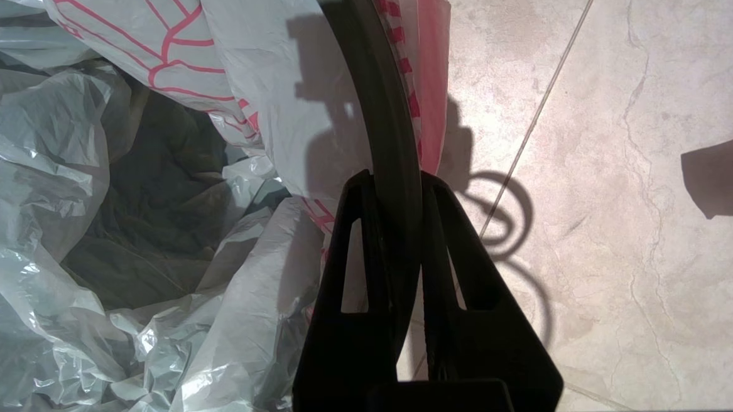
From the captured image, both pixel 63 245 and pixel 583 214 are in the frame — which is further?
pixel 583 214

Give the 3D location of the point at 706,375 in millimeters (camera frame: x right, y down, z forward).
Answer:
(313, 156, 370)

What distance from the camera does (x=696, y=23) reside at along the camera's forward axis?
29.4cm

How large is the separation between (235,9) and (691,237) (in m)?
0.391

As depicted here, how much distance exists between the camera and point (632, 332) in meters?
0.370

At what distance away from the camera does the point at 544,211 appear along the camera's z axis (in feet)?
1.151

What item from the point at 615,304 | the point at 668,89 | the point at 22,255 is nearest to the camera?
the point at 22,255

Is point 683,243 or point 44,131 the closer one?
point 44,131

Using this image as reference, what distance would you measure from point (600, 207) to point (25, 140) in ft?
1.257

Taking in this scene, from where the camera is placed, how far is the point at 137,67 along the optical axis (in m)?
0.152

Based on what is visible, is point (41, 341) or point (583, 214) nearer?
point (41, 341)

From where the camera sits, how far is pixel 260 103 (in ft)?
0.428

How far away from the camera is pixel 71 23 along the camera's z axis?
0.459 ft

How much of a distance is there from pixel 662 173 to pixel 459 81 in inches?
7.17

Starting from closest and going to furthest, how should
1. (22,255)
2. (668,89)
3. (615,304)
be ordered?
1. (22,255)
2. (668,89)
3. (615,304)

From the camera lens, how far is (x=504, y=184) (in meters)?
0.350

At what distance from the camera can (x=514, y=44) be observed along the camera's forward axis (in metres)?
0.317

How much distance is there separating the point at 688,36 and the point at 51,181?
0.410m

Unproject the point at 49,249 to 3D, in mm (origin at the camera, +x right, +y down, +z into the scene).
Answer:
(-128, 17, 162)

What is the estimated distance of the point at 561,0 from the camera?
30.3cm

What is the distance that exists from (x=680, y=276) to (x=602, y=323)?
2.99 inches

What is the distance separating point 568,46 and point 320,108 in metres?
0.271

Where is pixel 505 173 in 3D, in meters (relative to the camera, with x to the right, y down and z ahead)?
(0.119, -0.028, 0.347)
